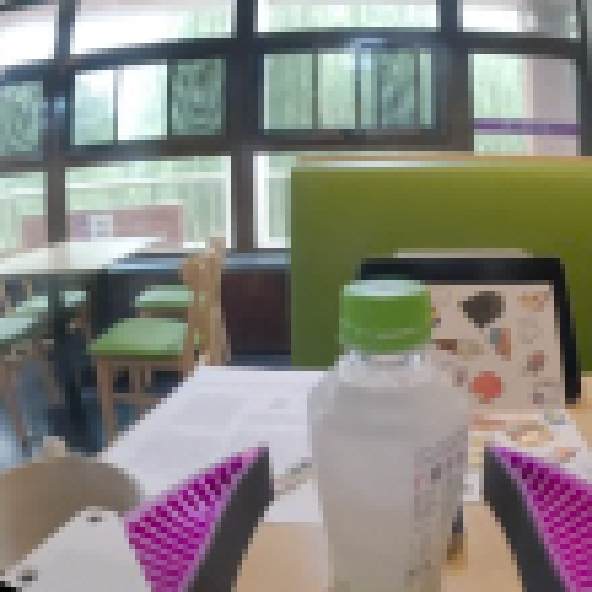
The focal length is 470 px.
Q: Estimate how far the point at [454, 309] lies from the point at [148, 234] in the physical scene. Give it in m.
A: About 2.901 m
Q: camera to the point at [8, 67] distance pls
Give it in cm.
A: About 266.9 cm
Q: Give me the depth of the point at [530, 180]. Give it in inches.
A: About 38.2 in
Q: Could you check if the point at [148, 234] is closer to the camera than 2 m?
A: No
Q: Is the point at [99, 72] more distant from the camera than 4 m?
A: No
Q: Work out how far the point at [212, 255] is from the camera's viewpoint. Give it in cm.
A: About 191.9 cm
